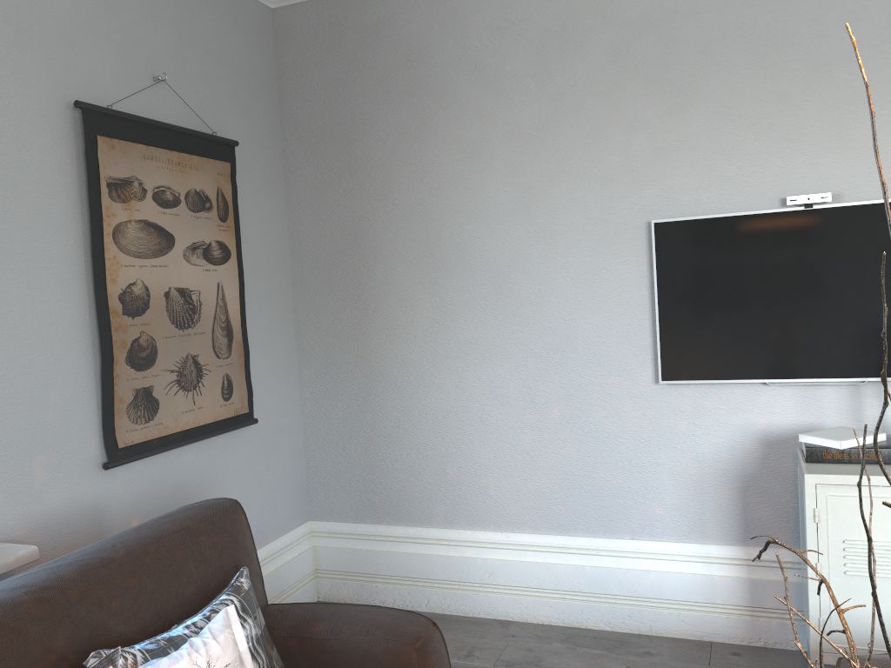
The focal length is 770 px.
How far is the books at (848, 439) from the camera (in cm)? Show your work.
Endpoints: (798, 438), (885, 438)
True size ≈ 27.9 cm
Size in the image = 885 - 798 = 87 px
Distance = focal length × true size / size in the image = 770 × 27.9 / 87 = 246.9 cm
